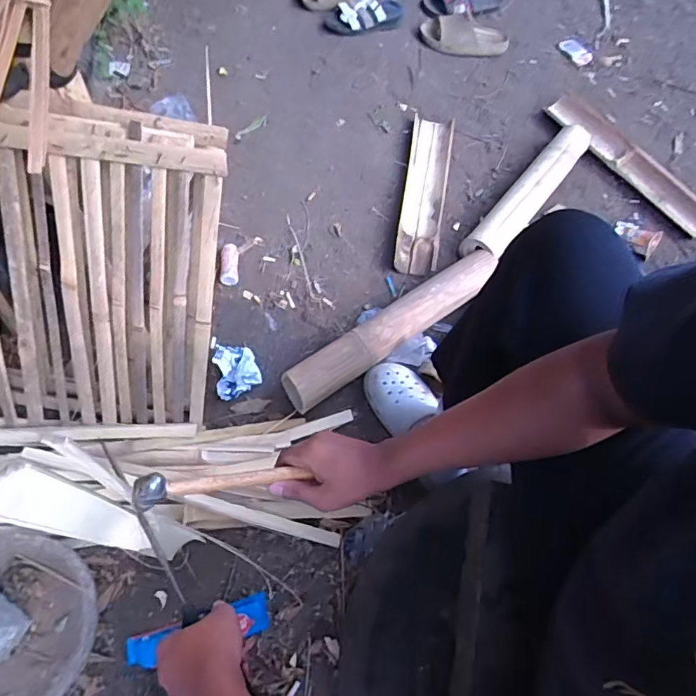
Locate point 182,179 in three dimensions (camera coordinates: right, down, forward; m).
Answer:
(-0.231, -0.234, 0.702)

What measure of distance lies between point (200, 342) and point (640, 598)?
669 millimetres

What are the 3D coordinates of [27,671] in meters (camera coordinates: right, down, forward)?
(-0.446, 0.450, 0.702)

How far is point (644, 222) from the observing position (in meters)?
1.242

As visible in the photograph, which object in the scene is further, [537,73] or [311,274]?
[537,73]

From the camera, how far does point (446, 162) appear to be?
1.278 metres

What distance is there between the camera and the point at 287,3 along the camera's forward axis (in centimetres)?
143.4

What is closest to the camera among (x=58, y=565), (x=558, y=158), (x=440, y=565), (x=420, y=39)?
(x=440, y=565)

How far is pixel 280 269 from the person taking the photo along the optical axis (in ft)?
3.587

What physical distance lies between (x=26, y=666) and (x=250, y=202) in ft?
3.064

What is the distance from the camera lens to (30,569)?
0.754 m

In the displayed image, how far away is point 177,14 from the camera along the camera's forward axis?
54.24 inches

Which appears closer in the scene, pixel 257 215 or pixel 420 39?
pixel 257 215

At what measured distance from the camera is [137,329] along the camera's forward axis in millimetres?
789

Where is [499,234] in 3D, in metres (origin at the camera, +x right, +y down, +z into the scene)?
(0.332, -0.249, 1.106)

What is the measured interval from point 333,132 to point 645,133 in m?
0.866

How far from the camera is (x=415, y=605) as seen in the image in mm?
660

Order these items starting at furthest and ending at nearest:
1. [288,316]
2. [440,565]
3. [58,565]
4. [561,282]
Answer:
1. [288,316]
2. [58,565]
3. [440,565]
4. [561,282]

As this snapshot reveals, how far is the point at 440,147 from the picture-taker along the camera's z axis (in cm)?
129.6

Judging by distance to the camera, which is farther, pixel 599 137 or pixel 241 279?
pixel 599 137

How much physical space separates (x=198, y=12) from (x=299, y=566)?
142.5cm

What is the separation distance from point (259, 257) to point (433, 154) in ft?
1.767

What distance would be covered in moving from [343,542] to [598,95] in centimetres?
139.7
